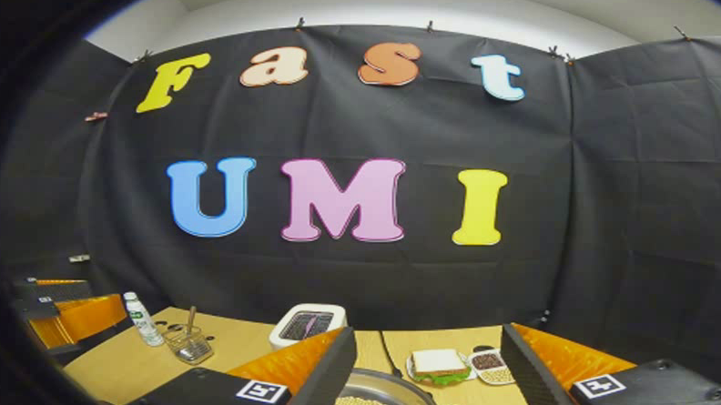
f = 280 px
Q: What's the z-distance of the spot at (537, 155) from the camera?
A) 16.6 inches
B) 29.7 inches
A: B) 29.7 inches
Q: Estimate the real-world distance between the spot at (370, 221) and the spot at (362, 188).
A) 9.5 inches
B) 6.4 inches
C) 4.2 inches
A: C) 4.2 inches
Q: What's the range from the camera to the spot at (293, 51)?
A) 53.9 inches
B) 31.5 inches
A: B) 31.5 inches
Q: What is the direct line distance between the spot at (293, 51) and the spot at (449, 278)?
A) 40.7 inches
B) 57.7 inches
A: A) 40.7 inches
